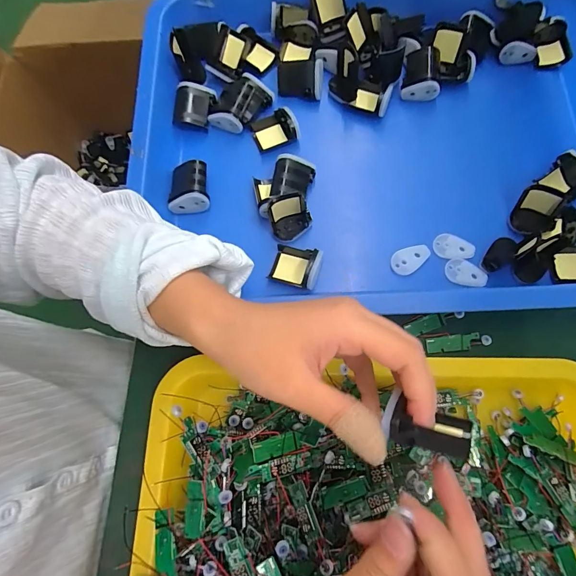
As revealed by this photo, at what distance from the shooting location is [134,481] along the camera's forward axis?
0.911ft

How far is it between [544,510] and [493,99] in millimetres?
365

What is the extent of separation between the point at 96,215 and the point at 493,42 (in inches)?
15.50

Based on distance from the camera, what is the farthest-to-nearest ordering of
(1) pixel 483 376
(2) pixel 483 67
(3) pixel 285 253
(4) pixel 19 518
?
1. (2) pixel 483 67
2. (3) pixel 285 253
3. (1) pixel 483 376
4. (4) pixel 19 518

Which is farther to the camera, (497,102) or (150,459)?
(497,102)

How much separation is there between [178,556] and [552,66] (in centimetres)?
52.9

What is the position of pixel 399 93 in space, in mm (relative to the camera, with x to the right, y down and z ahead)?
(114, -195, 352)

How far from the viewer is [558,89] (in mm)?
337

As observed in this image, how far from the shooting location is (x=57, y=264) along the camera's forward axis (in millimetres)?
242

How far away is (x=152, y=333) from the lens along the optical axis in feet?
0.740

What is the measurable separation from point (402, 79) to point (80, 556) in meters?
0.470

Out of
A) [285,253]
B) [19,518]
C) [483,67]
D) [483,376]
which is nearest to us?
[19,518]

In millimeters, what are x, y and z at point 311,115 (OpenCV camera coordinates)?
(27, -171, 359)

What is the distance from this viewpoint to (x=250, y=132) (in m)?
0.352

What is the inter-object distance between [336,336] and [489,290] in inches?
6.11

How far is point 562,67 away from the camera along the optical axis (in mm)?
335

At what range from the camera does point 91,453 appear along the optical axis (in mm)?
280

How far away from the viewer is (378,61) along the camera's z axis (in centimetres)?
34.1

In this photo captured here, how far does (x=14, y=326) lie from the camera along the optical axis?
0.798ft

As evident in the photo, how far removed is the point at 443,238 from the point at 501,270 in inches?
2.18

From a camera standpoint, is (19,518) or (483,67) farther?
(483,67)

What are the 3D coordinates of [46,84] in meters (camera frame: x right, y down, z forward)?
(-0.588, -0.503, 0.971)
